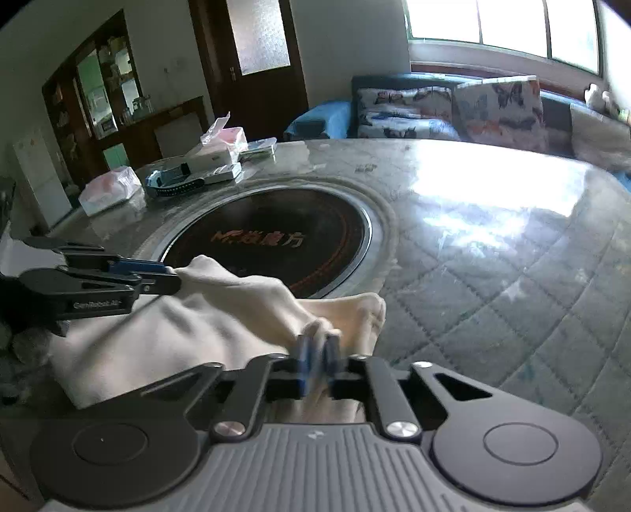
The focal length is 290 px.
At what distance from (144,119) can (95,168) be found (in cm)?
223.0

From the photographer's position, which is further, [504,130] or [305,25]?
[305,25]

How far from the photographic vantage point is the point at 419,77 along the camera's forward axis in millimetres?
1503

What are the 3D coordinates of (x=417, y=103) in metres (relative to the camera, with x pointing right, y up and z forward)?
(0.633, 1.053, 1.518)

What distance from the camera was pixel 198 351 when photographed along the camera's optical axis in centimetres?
15.6

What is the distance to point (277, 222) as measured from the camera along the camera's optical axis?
1.074ft

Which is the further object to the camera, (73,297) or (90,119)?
(90,119)

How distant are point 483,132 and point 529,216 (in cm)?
160.1

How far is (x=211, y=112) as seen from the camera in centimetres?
221.3

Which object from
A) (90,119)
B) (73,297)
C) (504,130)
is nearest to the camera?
(73,297)

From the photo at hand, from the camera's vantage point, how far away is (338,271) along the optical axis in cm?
24.6

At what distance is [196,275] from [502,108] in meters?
1.944

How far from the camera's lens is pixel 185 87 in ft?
6.767

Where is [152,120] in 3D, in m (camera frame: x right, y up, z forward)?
(-1.307, 1.213, 1.831)

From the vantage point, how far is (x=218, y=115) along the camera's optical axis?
225.8cm

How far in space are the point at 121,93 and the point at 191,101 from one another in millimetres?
1352

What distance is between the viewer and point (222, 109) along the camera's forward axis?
2.254 metres

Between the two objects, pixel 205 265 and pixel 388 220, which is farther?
pixel 388 220

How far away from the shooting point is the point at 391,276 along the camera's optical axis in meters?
0.227

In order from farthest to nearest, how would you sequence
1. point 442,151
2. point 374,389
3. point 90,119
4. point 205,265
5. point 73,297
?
point 90,119, point 442,151, point 205,265, point 73,297, point 374,389

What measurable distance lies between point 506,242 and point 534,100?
1873 millimetres

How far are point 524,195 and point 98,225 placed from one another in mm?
699

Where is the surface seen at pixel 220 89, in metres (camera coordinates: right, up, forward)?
(-0.854, 1.646, 2.145)
